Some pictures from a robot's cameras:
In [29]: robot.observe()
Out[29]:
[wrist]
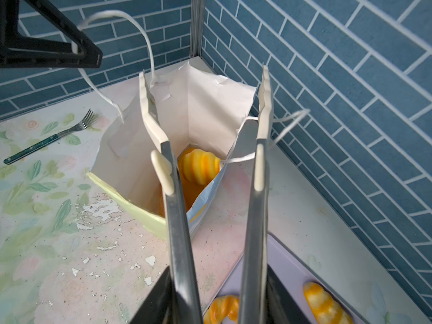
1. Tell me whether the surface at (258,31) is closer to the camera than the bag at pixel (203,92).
No.
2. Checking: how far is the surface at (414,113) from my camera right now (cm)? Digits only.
32.1
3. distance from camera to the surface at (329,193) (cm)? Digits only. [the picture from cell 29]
52.7
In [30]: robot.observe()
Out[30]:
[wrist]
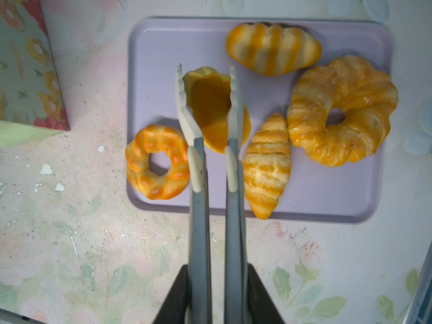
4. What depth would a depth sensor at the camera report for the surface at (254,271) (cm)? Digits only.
7.1
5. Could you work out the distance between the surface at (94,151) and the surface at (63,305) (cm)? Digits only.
25.7
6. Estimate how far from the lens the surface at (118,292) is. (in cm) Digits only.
30.0
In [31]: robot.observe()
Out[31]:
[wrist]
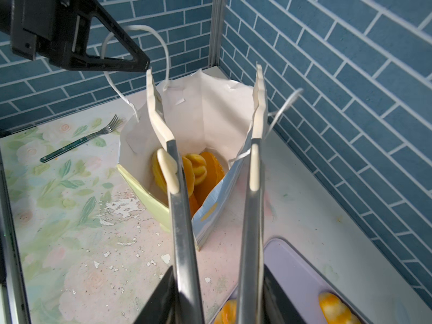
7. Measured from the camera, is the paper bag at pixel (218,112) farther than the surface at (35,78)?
No.
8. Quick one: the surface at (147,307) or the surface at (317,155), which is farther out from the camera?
surface at (317,155)
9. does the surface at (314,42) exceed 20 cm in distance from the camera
Yes.
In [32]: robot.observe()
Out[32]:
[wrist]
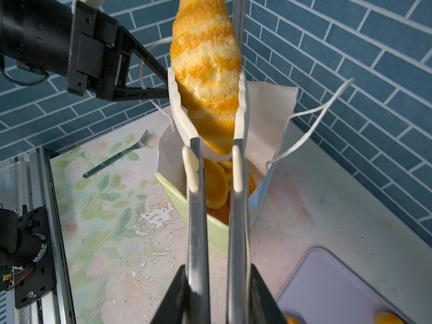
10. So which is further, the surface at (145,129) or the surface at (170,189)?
surface at (145,129)
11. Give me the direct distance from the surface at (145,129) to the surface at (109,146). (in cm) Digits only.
12.1
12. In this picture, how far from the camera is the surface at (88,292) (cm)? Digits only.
37.4
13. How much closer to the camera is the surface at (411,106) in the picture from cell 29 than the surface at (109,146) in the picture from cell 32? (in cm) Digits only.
25.4
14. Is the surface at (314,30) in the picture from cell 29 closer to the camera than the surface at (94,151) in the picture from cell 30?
No.
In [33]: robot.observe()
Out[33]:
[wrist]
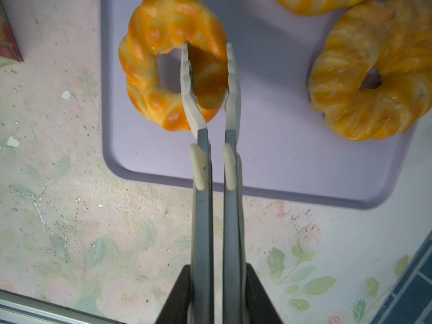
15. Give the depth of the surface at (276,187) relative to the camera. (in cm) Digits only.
25.0
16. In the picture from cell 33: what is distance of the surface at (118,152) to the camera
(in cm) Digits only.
23.3
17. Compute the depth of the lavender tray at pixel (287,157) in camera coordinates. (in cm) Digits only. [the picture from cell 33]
24.2
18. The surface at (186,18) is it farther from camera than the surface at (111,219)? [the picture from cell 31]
Yes.
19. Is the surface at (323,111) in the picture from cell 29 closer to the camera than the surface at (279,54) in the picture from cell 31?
Yes.
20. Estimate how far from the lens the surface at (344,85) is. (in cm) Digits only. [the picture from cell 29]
38.9
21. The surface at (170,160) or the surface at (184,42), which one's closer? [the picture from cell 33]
surface at (184,42)
